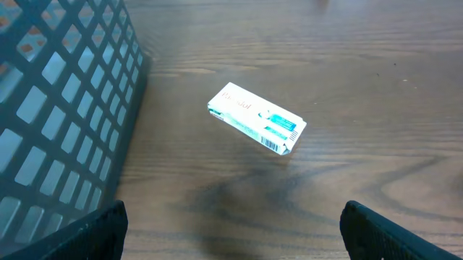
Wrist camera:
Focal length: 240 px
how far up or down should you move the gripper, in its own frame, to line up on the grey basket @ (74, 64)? Up: 3.5 cm.
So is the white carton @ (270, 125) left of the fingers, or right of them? Right.
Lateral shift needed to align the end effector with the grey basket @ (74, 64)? Left: 13.9 cm.
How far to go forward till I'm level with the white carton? 20.3 cm.
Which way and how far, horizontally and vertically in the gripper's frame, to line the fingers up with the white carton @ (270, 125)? Right: 4.7 cm / down: 5.4 cm.
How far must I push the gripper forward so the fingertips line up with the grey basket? 13.7 cm.
